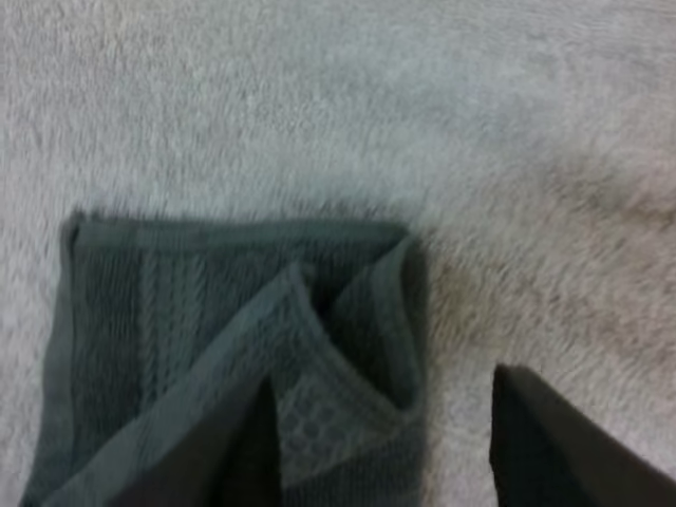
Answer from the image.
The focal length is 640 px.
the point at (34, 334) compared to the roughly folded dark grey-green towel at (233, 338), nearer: roughly folded dark grey-green towel at (233, 338)
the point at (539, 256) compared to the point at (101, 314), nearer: point at (539, 256)
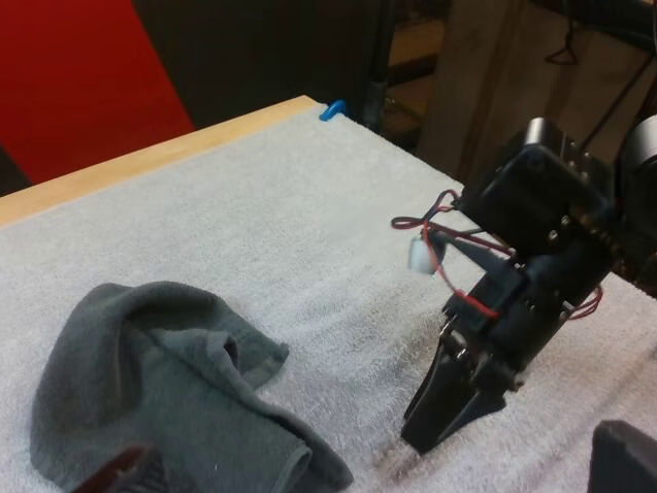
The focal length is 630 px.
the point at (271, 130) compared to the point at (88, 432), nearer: point at (88, 432)
